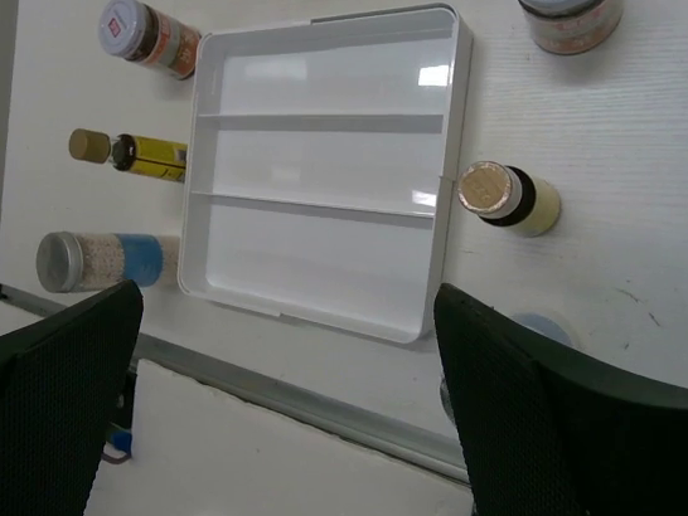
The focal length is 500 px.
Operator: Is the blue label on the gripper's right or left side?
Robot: left
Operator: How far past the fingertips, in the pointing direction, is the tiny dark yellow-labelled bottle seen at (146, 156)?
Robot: 286 mm
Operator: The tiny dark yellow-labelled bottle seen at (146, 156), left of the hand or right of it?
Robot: left
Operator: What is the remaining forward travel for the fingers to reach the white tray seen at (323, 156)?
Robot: 276 mm
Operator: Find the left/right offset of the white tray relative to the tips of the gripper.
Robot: 19 mm right
